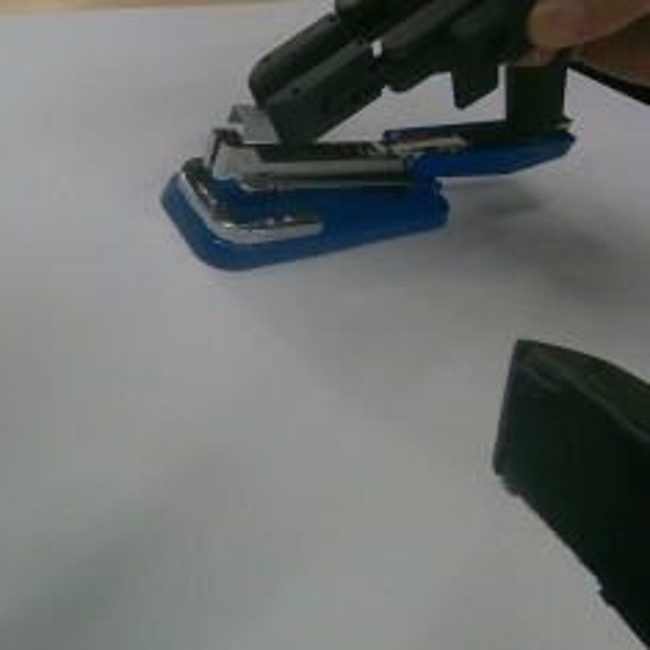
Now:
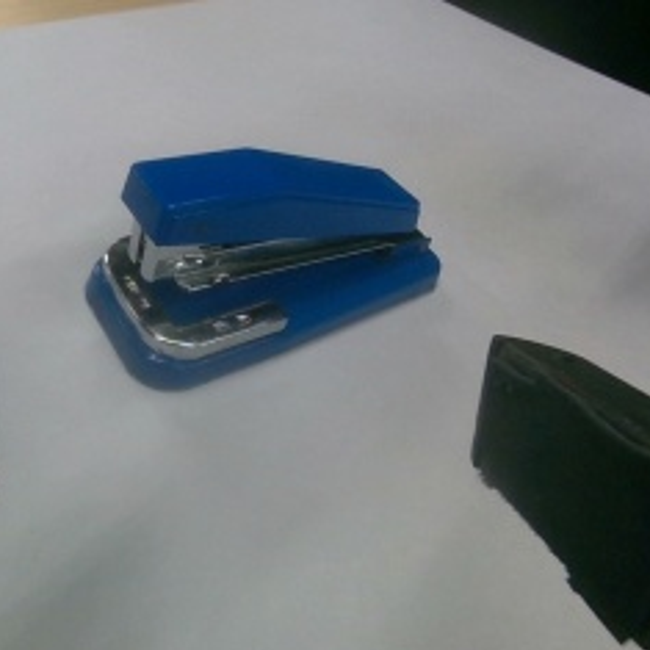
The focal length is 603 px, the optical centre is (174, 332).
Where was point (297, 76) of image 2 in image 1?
hidden
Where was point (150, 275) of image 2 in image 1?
[221, 174]
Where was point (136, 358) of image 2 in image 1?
[203, 243]
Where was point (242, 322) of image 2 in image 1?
[288, 221]
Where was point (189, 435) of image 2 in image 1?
[243, 300]
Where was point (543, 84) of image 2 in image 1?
hidden
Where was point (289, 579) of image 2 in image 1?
[318, 396]
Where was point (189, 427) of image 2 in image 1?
[243, 295]
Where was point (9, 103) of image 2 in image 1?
[95, 65]
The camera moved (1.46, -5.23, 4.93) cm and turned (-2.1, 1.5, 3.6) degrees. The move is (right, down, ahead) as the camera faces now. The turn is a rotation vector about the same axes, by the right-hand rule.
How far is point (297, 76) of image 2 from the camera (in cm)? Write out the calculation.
Same point in image 1: hidden, so can't triangulate
Depth ≈ 36.0 cm
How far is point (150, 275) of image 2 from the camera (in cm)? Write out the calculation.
Same point in image 1: (221, 174)
Lens distortion: small
Corrected for the turn = (221, 174) rotated by (2.1, -1.5, -3.6) degrees = (195, 148)
Shift in y = 148 - 275 = -127 px
Pixels from centre = 148 - 332 = -184 px
Depth = (focal length × move down - pixels from centre × move ahead) / shift = (603 × (-5.23) - (-184) × 4.93) / (-127) = (-3153.69 - (-907.12)) / (-127) = -2246.57 / (-127) = 17.7 cm
